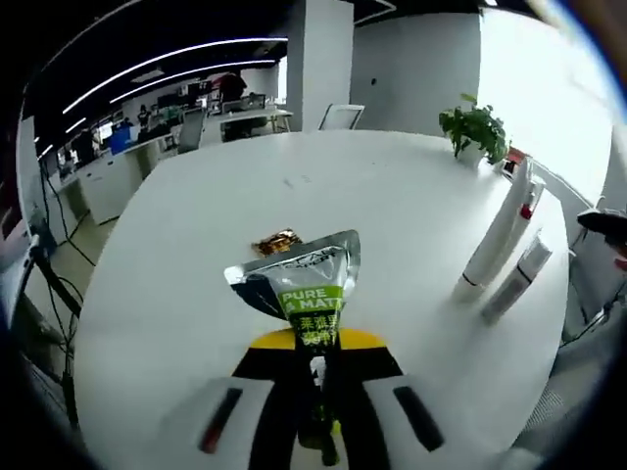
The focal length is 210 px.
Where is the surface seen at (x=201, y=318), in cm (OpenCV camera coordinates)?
(-12.5, 9.2, 18.5)

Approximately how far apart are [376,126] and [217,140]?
2.464 metres

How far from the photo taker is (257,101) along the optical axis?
10.031ft

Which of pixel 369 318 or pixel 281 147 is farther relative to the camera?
pixel 281 147

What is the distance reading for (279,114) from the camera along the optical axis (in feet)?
6.858

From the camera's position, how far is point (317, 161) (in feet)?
1.851

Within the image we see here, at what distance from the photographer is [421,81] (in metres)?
1.938

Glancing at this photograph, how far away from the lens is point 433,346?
164 millimetres

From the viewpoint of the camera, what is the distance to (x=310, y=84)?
2178mm

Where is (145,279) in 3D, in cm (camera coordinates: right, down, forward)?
(-24.8, 6.6, 21.6)

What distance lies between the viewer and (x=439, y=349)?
16.0 centimetres

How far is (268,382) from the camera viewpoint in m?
0.062

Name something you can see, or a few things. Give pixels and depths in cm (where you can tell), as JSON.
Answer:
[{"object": "smaller white bottle", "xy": [520, 278]}, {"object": "small brown-gold packet", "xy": [276, 241], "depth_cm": 28.8}, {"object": "tall white tube", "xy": [499, 235]}, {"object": "white table", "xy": [196, 246], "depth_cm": 27.5}, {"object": "potted plant", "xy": [474, 127], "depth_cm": 60.3}]

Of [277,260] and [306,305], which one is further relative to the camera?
[277,260]

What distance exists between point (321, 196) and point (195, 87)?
5.146 metres

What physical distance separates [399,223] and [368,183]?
0.156m

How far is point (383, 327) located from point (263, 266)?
0.141 meters

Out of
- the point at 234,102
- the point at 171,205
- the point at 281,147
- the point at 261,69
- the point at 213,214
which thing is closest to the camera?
the point at 213,214
